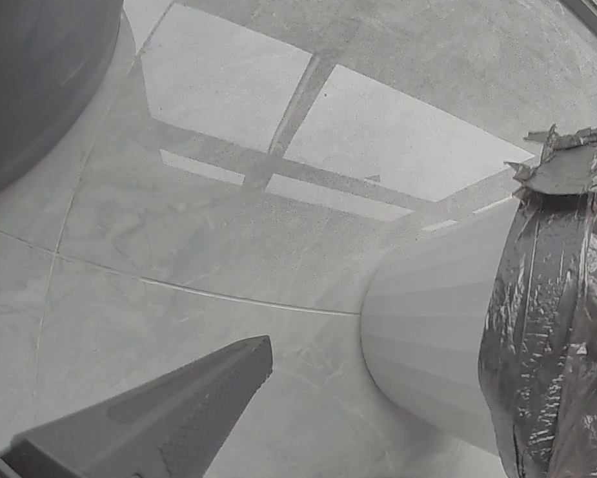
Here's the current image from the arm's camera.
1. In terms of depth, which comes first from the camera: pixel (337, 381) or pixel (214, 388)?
pixel (214, 388)
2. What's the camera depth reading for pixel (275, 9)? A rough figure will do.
0.34 m
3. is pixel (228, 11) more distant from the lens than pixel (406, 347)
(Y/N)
Y
